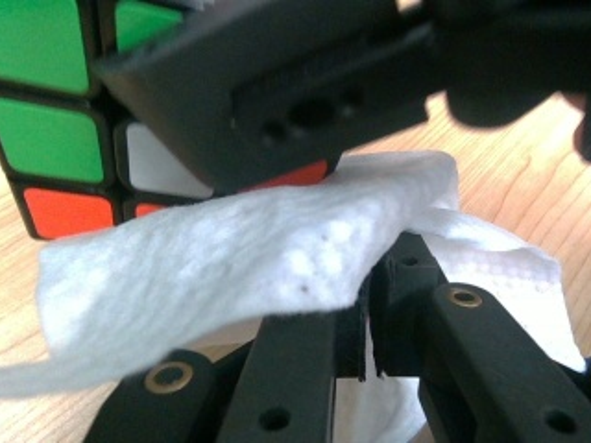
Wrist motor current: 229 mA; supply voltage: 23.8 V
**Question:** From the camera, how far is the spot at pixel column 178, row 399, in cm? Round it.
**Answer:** That's 6 centimetres.

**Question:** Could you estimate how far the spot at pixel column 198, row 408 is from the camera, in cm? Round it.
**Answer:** About 6 centimetres.

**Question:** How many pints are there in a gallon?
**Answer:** Eight pints

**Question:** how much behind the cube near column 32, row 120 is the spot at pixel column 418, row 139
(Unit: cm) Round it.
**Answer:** The spot at pixel column 418, row 139 sits 17 centimetres further back.

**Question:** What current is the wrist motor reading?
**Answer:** 229 mA

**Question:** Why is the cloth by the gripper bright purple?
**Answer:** It isn't purple; it's white.

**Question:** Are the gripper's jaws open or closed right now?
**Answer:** Closed, or nearly so

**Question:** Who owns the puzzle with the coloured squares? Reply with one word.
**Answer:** Unknown

